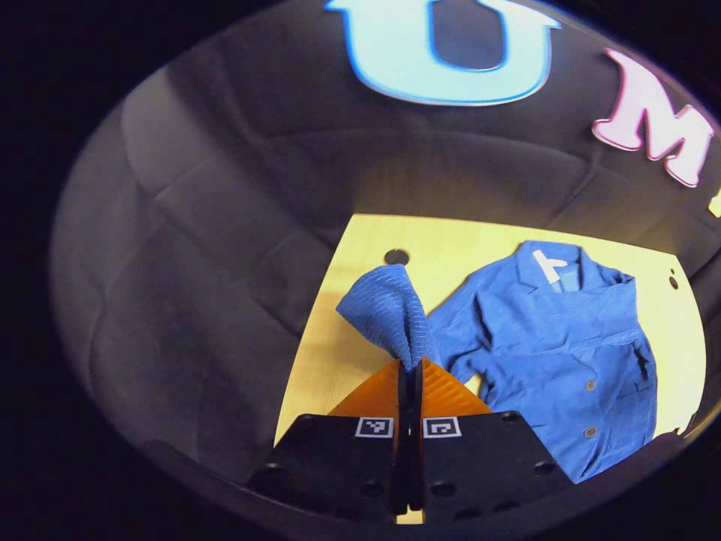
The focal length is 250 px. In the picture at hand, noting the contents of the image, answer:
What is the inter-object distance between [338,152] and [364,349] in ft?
1.32

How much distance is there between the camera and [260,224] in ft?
1.81

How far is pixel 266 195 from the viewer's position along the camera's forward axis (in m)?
0.51

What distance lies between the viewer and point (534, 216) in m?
0.43

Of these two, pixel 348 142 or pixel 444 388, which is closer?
pixel 444 388

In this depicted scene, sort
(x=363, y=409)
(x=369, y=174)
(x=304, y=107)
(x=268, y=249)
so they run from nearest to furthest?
(x=363, y=409) → (x=304, y=107) → (x=369, y=174) → (x=268, y=249)

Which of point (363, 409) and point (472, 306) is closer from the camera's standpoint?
point (363, 409)

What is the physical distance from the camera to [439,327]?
0.38m

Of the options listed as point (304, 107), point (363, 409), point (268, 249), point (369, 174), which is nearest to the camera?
point (363, 409)

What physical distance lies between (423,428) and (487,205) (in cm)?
50.6

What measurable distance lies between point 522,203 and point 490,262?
0.552ft

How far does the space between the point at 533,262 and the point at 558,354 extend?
233 mm

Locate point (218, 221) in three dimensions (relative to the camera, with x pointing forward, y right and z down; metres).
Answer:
(0.470, -0.331, -0.126)

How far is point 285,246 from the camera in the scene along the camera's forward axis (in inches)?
25.05

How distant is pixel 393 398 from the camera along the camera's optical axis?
9.4cm

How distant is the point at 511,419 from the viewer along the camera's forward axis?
60 millimetres

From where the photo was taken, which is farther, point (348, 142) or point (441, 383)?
point (348, 142)

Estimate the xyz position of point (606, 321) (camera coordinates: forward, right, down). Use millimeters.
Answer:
(259, 450, 108)

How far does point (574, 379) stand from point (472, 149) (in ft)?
1.57

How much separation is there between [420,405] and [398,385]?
0.075 feet

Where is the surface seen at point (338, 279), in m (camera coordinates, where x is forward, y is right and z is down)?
(0.520, -0.049, 0.023)

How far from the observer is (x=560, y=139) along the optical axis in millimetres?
229

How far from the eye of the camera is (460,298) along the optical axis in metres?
0.40
